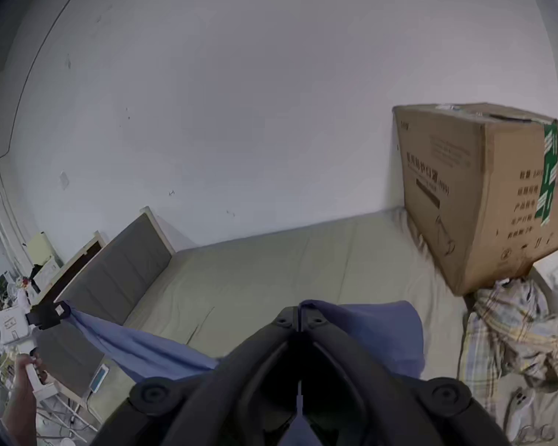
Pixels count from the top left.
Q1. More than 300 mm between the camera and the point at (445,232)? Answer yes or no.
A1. Yes.

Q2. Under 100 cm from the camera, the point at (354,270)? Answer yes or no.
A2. Yes.

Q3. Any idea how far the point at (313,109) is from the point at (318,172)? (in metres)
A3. Looks like 0.295 m.

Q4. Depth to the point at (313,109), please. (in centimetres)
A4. 80.5 cm from the camera.

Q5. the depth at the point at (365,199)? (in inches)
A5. The point at (365,199) sits about 38.2 in away.

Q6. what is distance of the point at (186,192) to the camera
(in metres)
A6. Maybe 1.147 m.

